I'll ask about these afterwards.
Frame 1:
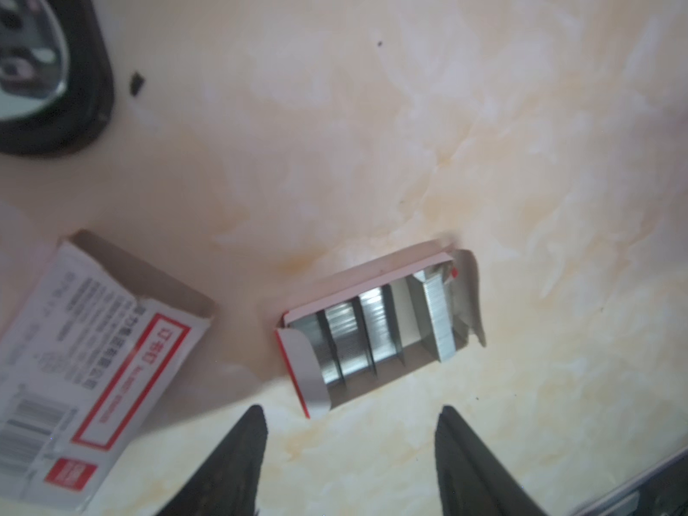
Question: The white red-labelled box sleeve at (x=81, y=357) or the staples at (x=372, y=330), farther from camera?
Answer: staples

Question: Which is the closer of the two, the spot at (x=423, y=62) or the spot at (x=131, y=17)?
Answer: spot at (x=131, y=17)

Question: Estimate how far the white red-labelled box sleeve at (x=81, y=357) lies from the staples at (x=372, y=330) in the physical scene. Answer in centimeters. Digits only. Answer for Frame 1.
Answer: 8.9

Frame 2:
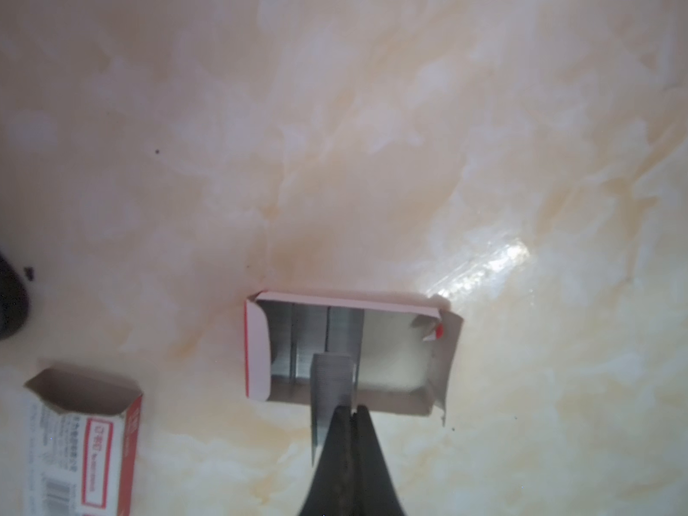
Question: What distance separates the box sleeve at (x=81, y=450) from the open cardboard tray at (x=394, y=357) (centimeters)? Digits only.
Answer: 12.8

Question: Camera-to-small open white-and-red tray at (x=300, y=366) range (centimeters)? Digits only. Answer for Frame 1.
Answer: 10.8

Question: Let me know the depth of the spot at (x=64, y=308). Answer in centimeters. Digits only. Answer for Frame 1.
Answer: 7.3

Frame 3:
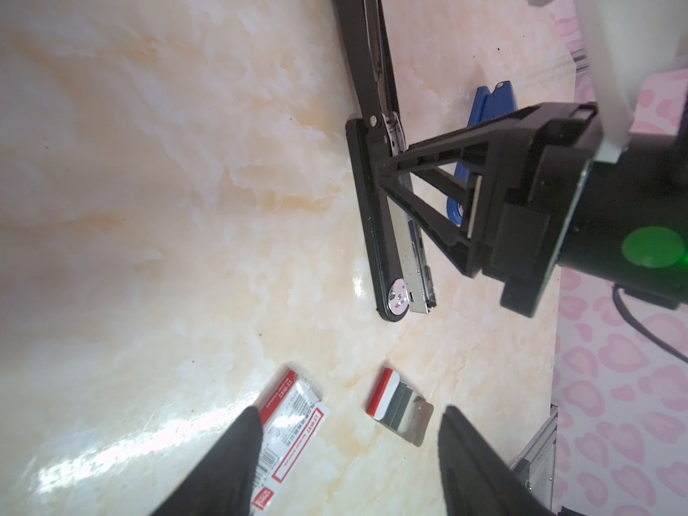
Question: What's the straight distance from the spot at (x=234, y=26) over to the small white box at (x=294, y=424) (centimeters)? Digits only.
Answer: 21.2

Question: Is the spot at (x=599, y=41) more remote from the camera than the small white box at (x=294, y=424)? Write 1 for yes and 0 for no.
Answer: 0

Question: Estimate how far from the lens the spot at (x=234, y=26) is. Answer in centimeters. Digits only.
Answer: 15.2

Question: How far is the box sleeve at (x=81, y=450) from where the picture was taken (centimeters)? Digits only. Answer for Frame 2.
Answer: 11.5

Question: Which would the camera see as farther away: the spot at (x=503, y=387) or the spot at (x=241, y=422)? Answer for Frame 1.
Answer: spot at (x=503, y=387)

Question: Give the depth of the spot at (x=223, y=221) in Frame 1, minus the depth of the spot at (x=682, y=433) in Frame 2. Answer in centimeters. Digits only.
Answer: -3.0

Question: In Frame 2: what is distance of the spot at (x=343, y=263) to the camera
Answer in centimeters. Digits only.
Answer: 10.6

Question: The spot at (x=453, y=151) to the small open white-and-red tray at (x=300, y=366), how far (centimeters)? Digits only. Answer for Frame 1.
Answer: 9.4

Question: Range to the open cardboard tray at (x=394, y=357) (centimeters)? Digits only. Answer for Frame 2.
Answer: 11.5

